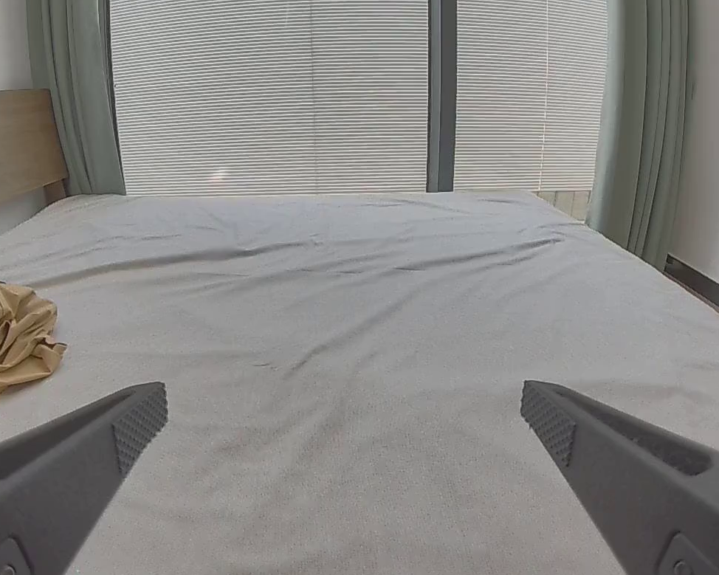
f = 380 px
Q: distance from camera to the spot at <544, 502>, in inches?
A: 13.9 in
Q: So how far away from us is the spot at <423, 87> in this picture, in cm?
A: 138.7 cm
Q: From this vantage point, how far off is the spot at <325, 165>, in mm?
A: 1519 mm
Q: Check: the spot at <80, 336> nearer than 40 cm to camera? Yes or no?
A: no
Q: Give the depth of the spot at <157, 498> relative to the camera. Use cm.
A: 36.0 cm
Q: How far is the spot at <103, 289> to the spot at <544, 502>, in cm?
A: 81.0 cm
